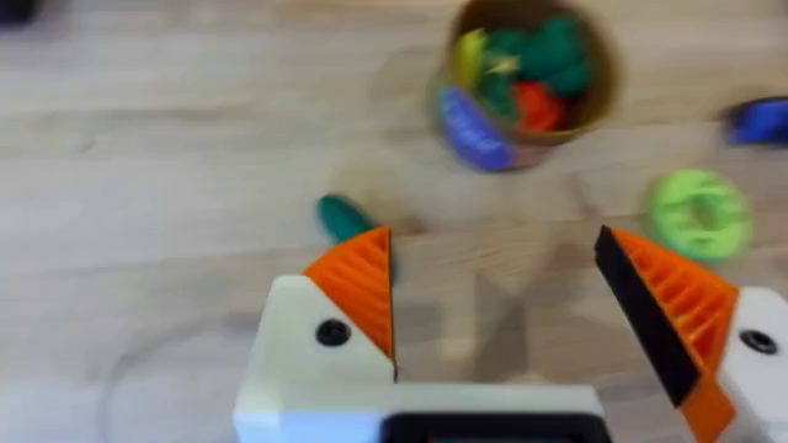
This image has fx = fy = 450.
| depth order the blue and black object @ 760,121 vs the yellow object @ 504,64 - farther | the blue and black object |
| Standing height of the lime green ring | 0.9 inches |
